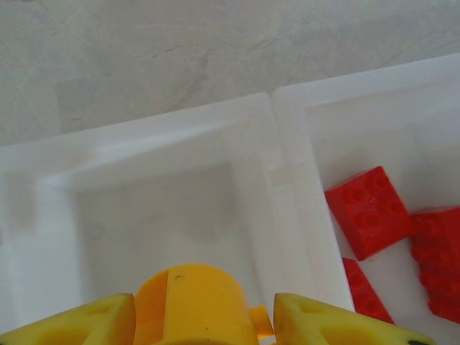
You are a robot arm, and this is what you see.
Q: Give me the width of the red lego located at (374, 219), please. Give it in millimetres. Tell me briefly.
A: Somewhere near 35 millimeters.
